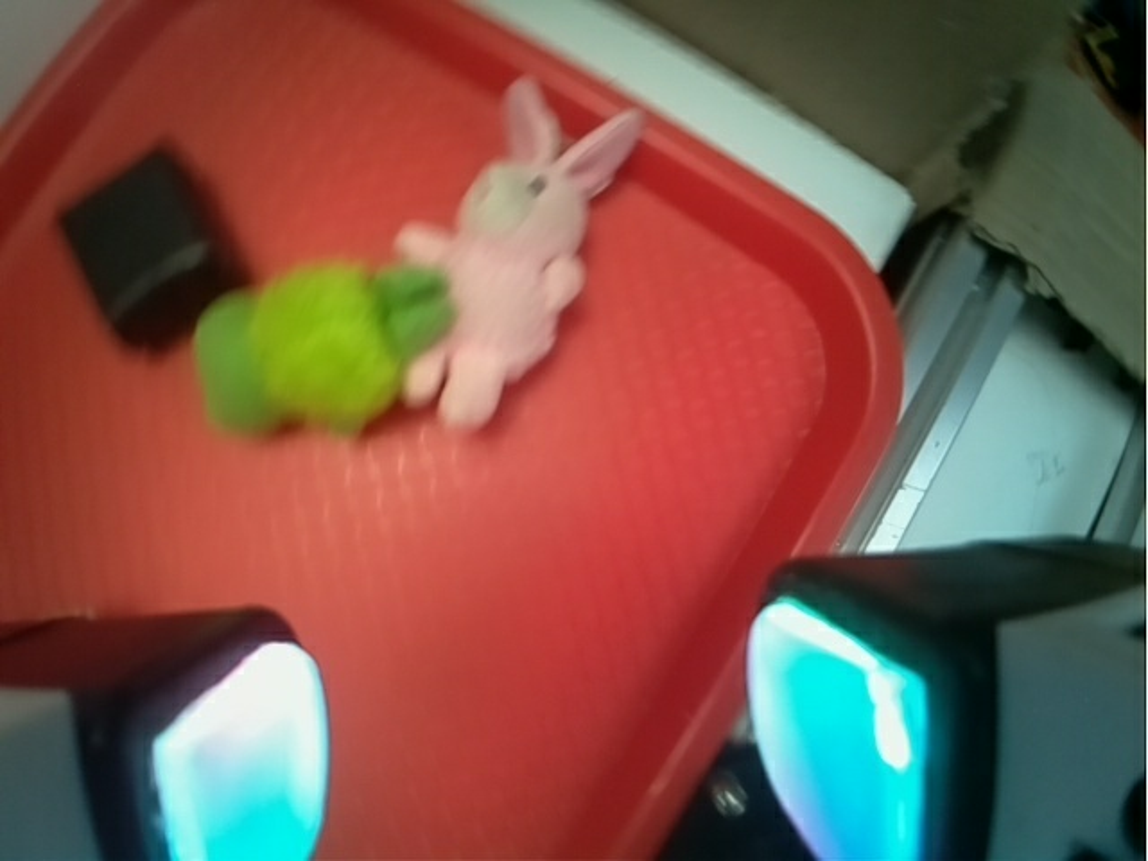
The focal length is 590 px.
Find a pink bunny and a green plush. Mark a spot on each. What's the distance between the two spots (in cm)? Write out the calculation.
Pink bunny: at (512, 252), depth ≈ 15.5 cm
Green plush: at (314, 350), depth ≈ 14.3 cm
Difference across the image ≈ 5.5 cm
Depth difference = 15.5 − 14.3 = 1.2 cm
Distance = √(difference across the image² + depth difference²) = √(5.5² + 1.2²) = 5.6 cm
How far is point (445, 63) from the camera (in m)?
0.19
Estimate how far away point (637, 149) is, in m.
0.18
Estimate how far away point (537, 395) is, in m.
0.18
